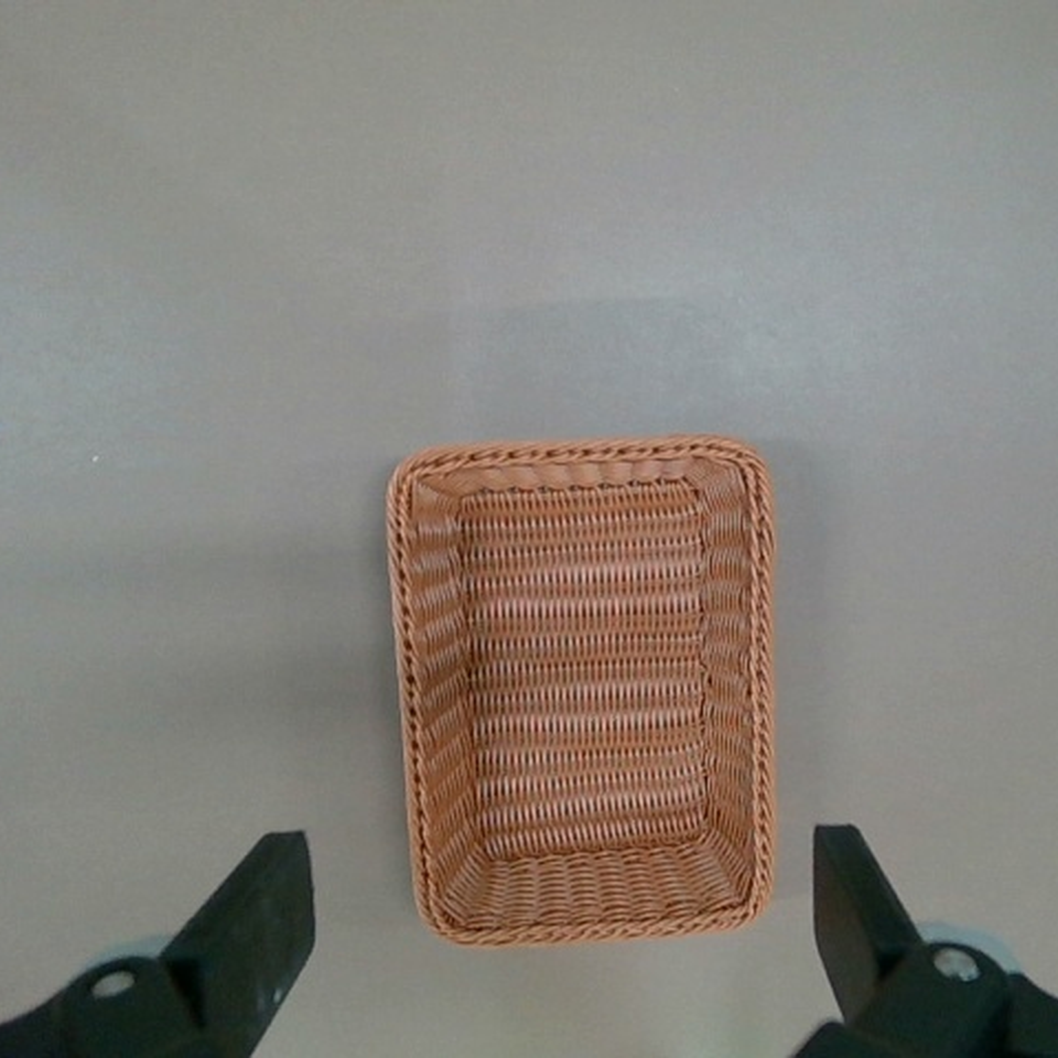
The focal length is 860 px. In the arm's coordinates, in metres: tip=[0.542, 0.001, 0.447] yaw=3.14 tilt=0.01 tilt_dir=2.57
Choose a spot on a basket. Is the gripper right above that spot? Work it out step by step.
Basket: pixel (583, 583)
Where the gripper would land: (593, 542)
Error right in the image ~ -0.008 m
Error up in the image ~ -0.029 m
Image right, in the arm's axes = (cos(yaw), sin(yaw)) = (cos(3.14), sin(3.14)) = (-1.000, 0.002)
Image up, in the arm's axes = (-sin(yaw), cos(yaw)) = (-0.002, -1.000)
Move = error right * image right + error up * image up = -0.008 * (-1.000, 0.002) + (-0.029) * (-0.002, -1.000) = (0.008, 0.029) m
Goal = tip + move = (0.542, 0.001) + (0.008, 0.029) = (0.550, 0.030) m
Distance to move = sqrt(0.008**2 + 0.029**2) = 0.030 m
Lined up (within 0.02 m)? 0.030 >= 0.02, so no
